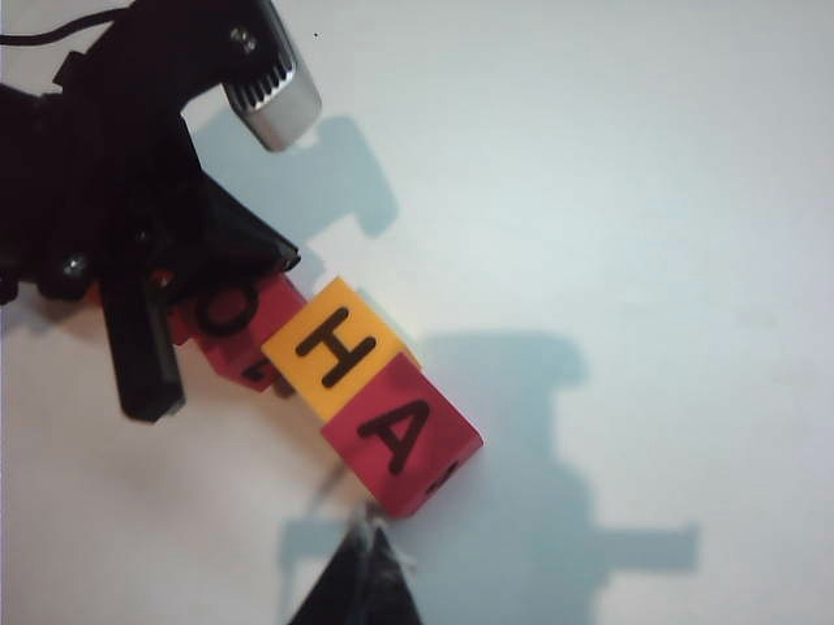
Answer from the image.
(1) how far ahead along the gripper direction is the yellow block at (334, 345)
Give it in millimeters. No need to be exact. Number only.
Solution: 162
(2) What is the current distance between the fingertips and the pink-red block at (404, 439) in millimeters? No need to be exact. Number only.
Solution: 161
(3) What direction, left or right, puts the gripper in line with the yellow block at (334, 345)?
Solution: left
